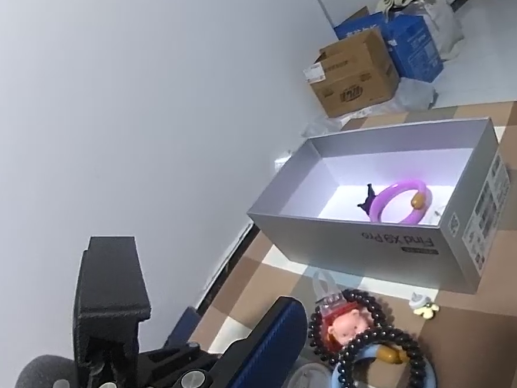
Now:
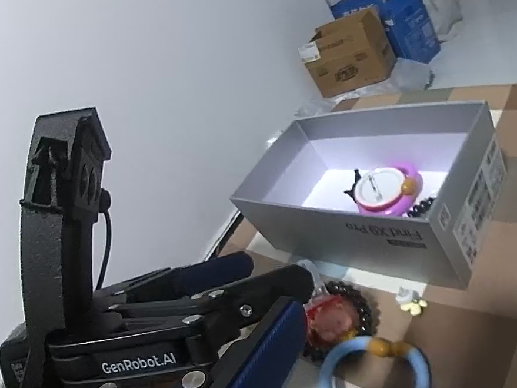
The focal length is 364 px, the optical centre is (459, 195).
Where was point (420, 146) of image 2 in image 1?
[427, 161]
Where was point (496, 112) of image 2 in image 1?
[499, 128]
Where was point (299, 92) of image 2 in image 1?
[305, 112]
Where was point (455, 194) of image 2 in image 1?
[463, 204]
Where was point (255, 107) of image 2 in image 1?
[261, 127]
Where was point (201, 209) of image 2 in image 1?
[209, 227]
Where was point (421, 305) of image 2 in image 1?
[433, 309]
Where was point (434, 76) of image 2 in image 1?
[437, 95]
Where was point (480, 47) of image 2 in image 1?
[481, 66]
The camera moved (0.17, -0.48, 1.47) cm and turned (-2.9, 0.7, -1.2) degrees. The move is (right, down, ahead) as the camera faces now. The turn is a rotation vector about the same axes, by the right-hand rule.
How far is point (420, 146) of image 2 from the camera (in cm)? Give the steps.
Same point in image 1: (427, 161)
Lens distortion: small
Corrected for the turn = (427, 161) rotated by (2.9, -0.7, 1.2) degrees = (423, 142)
Parallax in y = 142 - 146 = -4 px, too small to triangulate
Estimated depth ~ 26.5 cm
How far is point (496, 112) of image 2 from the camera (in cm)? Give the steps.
Same point in image 1: (499, 128)
Lens distortion: small
Corrected for the turn = (499, 128) rotated by (2.9, -0.7, 1.2) degrees = (497, 110)
Parallax in y = 110 - 112 = -2 px, too small to triangulate
Estimated depth ~ 31.6 cm
